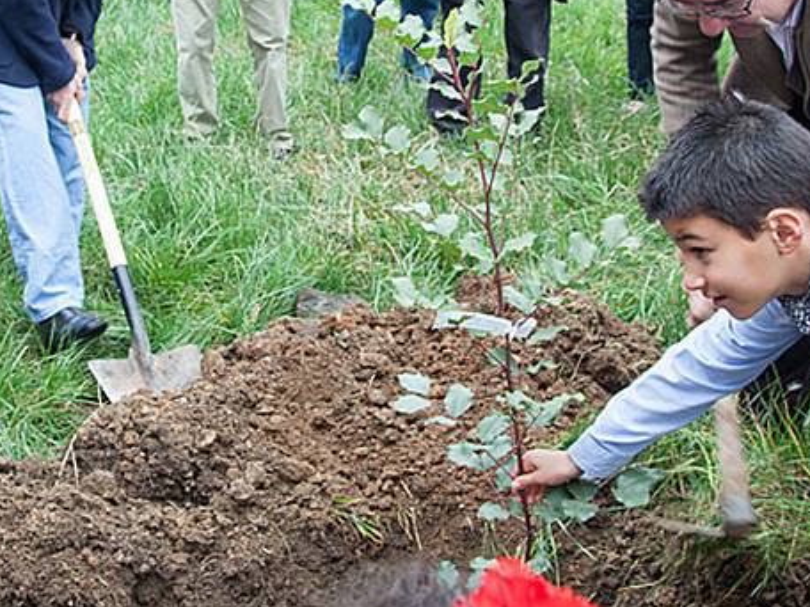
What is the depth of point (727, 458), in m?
2.736
